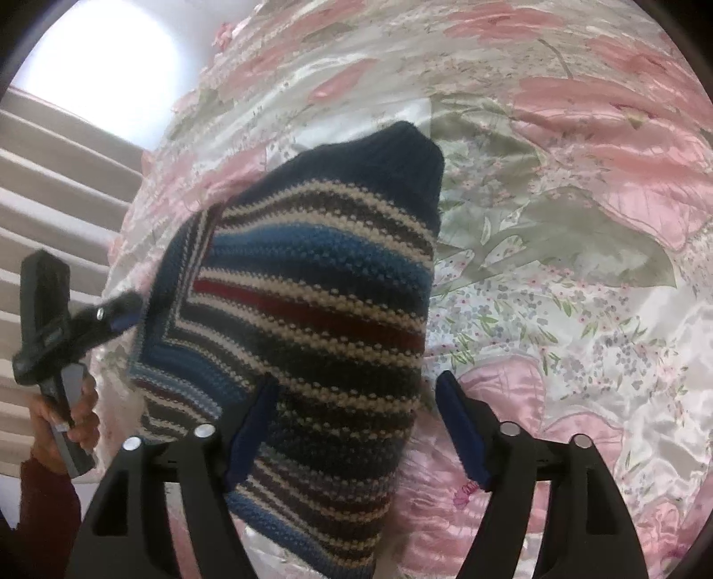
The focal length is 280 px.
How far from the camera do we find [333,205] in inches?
5.24

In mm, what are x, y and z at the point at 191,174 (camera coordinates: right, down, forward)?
(-274, -214, 361)

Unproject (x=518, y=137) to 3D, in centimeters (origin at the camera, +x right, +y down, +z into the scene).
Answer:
(11.8, -12.2, 14.8)

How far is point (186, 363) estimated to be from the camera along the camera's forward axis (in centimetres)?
18.8

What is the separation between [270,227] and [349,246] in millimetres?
59

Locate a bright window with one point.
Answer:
(103, 58)

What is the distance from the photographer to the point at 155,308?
0.227 m

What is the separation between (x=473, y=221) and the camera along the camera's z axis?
0.564ft

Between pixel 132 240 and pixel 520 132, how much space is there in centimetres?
66.5

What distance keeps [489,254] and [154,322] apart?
30.1 cm

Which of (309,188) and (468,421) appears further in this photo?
(309,188)

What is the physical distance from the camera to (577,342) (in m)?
0.125

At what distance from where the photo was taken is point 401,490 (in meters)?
0.149

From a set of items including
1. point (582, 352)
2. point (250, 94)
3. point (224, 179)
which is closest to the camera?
point (582, 352)

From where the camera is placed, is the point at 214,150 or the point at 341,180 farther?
the point at 214,150

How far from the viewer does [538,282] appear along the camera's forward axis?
14.4 cm

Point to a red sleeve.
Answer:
(49, 499)

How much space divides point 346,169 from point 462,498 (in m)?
0.210

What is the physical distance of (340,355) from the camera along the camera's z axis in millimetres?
123
